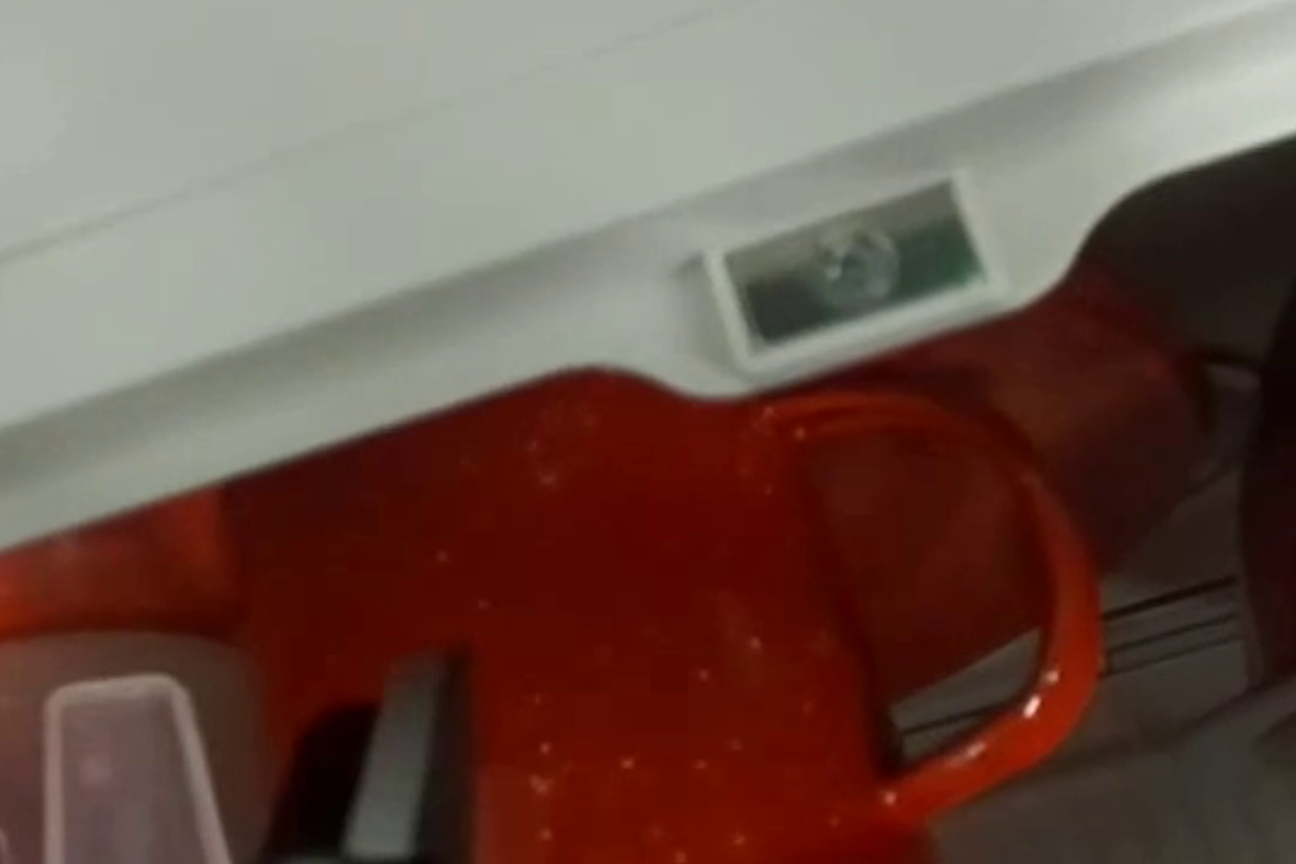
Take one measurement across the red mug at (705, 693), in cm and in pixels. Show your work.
Real size ≈ 10.4 cm
Edge pixels: (260, 669), (1081, 715)
Apparent size = √((1081 − 260)² + (715 − 669)²) = 822 px
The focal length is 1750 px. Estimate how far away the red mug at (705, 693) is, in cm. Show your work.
Depth = focal length × real size / apparent size = 1750 × 10.4 / 822 = 22.1 cm
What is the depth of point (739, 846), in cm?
19.3
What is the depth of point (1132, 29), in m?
0.13
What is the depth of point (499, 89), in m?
0.14
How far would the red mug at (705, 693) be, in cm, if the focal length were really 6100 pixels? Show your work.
Depth = focal length × real size / apparent size = 6100 × 10.4 / 822 = 77.2 cm
